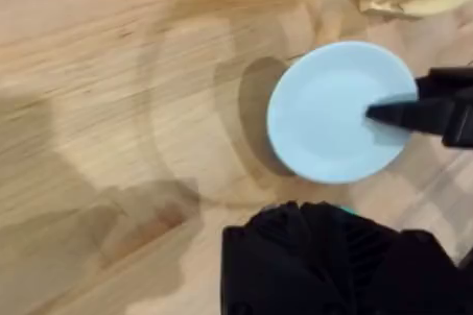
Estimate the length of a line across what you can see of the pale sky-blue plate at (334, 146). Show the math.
True size ~ 10.7 cm
Opposite edges: (326, 182), (355, 42)
Apparent size = sqrt((355 - 326)**2 + (182 - 42)**2) = 143 px
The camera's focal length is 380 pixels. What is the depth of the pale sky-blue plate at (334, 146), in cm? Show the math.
Distance = focal length * true size / apparent size = 380 * 10.7 / 143 = 28.4 cm
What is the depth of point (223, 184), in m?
0.326
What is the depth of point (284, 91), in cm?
28.4
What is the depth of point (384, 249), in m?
0.157
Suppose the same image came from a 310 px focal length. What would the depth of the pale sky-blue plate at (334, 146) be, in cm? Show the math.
Distance = focal length * true size / apparent size = 310 * 10.7 / 143 = 23.2 cm
